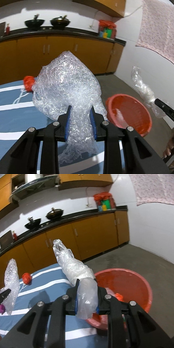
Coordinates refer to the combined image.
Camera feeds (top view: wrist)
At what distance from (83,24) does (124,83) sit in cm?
152.1

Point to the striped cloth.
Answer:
(8,118)

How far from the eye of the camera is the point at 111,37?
157.5cm

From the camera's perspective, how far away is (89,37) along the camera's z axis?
1035 millimetres

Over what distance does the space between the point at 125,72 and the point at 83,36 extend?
1.167m

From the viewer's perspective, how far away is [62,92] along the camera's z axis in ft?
0.389

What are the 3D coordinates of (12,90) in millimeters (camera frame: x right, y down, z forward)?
(-358, 18, 277)

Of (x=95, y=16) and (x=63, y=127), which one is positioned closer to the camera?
(x=63, y=127)

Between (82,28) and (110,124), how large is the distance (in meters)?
1.807

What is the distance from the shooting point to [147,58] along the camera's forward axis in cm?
115.8

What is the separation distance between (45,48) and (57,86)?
954 millimetres

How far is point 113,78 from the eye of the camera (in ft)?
5.755

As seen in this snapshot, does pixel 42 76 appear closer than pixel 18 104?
Yes

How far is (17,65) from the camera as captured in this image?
0.719 metres

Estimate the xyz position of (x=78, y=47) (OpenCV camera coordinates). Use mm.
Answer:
(-113, -553, 1049)

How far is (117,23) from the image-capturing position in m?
1.443

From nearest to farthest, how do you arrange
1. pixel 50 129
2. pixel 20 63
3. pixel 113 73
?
pixel 50 129 → pixel 20 63 → pixel 113 73

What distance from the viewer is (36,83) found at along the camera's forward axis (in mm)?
129
